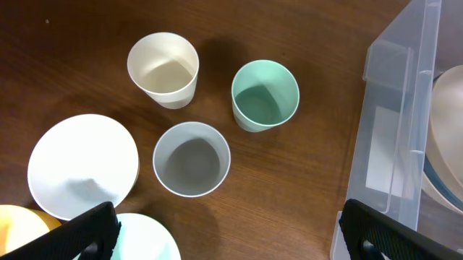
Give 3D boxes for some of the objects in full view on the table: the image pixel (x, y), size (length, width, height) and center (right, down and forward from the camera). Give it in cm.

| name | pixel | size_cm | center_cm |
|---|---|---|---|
| gray cup | [191, 159] | [7.9, 7.7, 7.9] | [-4.4, 4.0, 28.5] |
| green cup | [265, 94] | [8.1, 7.5, 8.3] | [3.7, -3.2, 30.6] |

